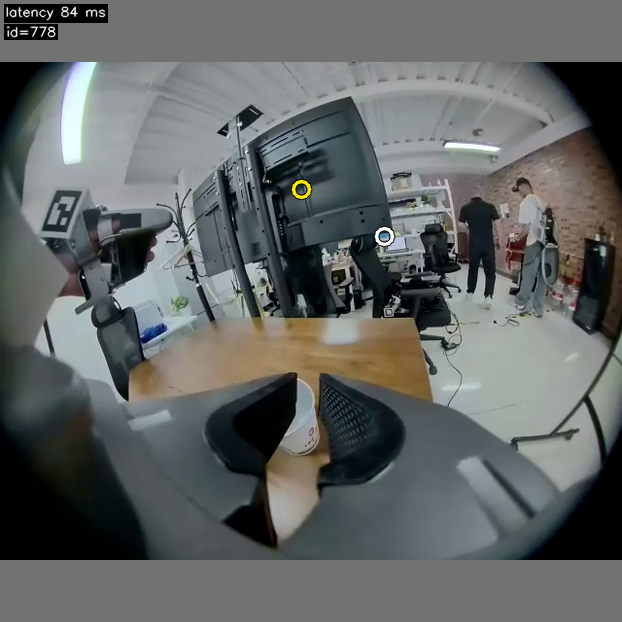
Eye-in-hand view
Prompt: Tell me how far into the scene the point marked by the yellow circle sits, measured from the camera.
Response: Roughly 0.490 m.

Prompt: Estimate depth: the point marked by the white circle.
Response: Roughly 2.369 m.

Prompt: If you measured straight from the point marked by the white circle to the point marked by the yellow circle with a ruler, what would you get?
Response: Roughly 2.467 m.

